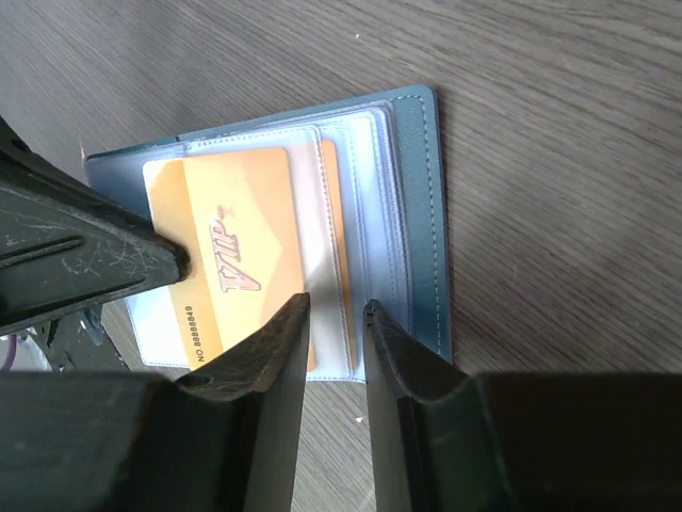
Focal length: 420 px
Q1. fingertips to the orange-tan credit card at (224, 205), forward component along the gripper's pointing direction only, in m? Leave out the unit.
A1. 0.026

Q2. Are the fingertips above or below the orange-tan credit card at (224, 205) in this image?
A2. Below

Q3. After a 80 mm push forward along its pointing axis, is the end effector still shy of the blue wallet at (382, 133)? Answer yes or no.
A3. No

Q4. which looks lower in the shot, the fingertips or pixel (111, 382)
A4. Pixel (111, 382)

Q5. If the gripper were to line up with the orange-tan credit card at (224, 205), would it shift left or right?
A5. left

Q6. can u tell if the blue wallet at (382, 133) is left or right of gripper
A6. right

